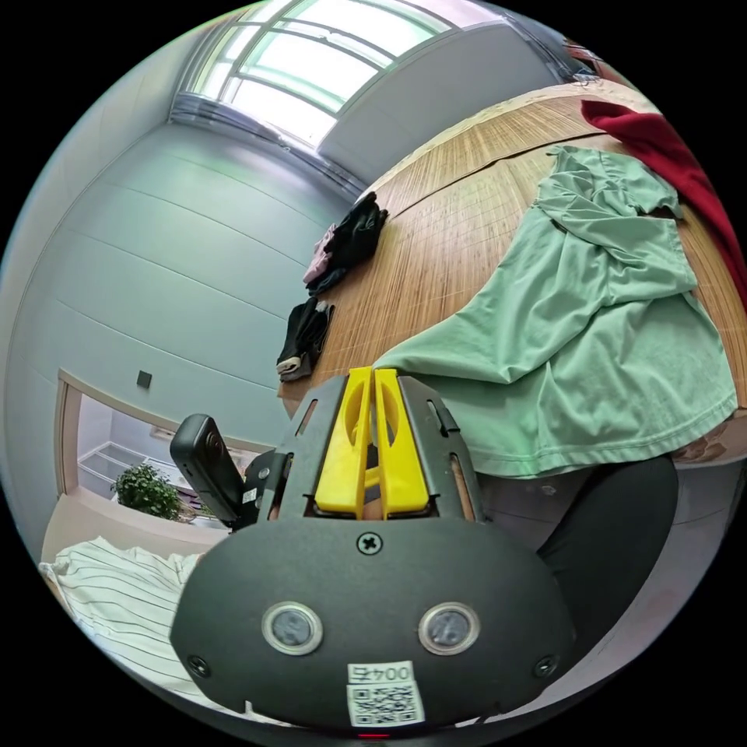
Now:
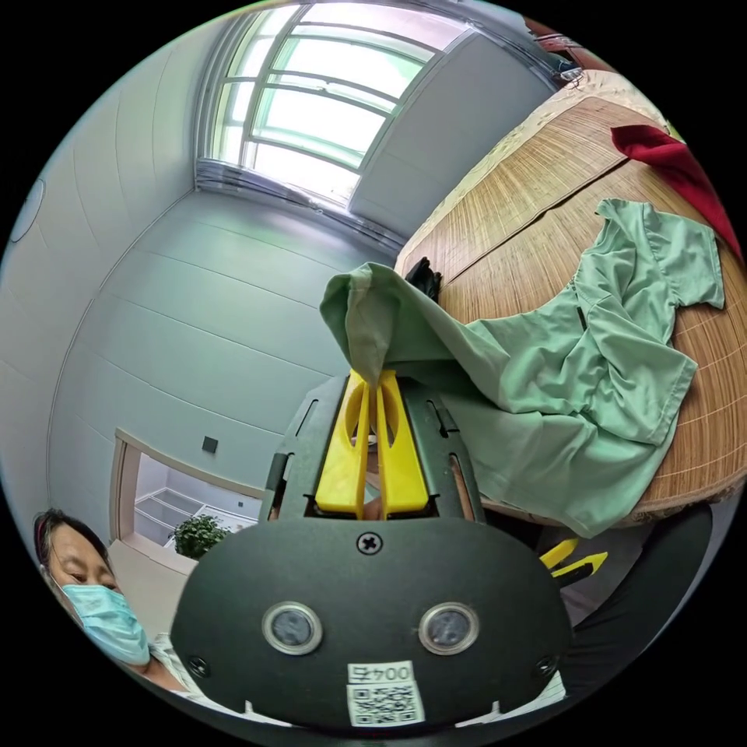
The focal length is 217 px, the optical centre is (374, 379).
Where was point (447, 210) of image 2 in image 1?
[412, 160]
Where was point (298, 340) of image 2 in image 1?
[243, 274]
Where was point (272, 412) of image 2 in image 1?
[210, 346]
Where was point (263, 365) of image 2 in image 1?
[205, 298]
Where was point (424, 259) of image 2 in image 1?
[373, 193]
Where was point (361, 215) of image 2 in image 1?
[328, 158]
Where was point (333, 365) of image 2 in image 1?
[275, 302]
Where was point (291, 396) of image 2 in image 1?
[230, 331]
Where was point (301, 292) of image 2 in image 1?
[254, 228]
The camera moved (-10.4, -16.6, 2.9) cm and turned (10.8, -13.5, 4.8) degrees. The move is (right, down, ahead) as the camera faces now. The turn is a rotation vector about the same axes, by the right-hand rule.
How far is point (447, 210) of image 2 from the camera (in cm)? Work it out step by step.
In image 1: (412, 160)
Lens distortion: too large to triangulate
Estimated depth ~ 135.3 cm
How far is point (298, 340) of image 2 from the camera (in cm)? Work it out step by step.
In image 1: (243, 274)
Lens distortion: too large to triangulate
Estimated depth ~ 231.4 cm
